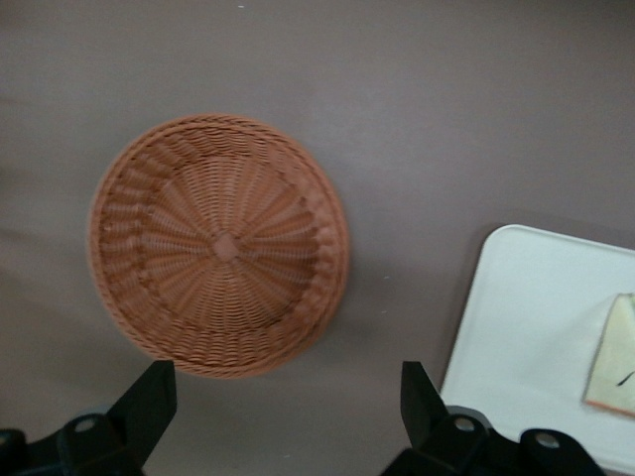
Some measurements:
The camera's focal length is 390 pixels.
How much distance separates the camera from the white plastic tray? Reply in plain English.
46.4 centimeters.
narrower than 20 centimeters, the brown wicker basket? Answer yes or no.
no
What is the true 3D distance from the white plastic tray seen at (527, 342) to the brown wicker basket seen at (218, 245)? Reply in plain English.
My estimate is 39.1 centimeters.
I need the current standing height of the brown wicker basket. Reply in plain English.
It's 5.8 centimeters tall.
